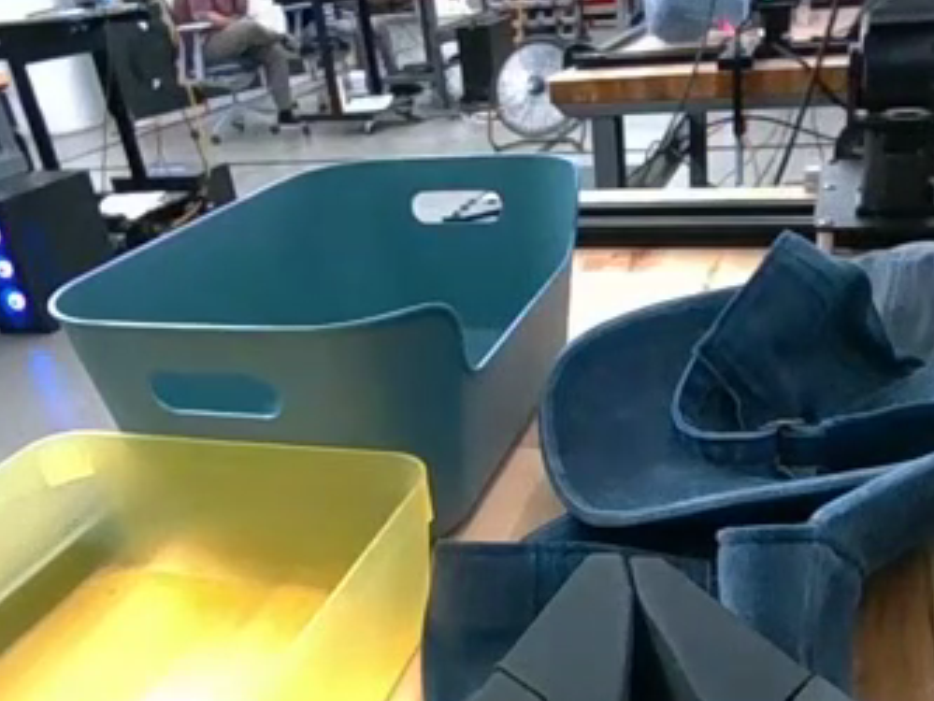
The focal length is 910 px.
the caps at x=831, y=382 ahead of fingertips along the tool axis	34 cm.
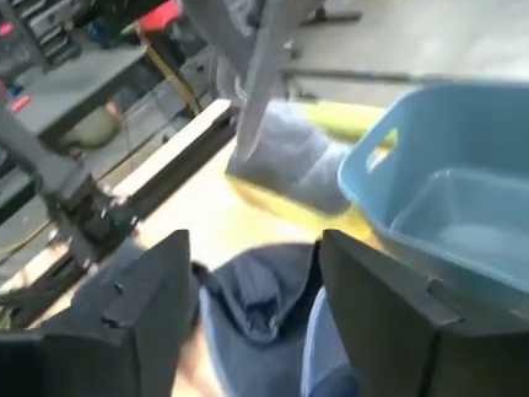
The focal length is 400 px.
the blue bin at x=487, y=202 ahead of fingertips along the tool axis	30 cm.
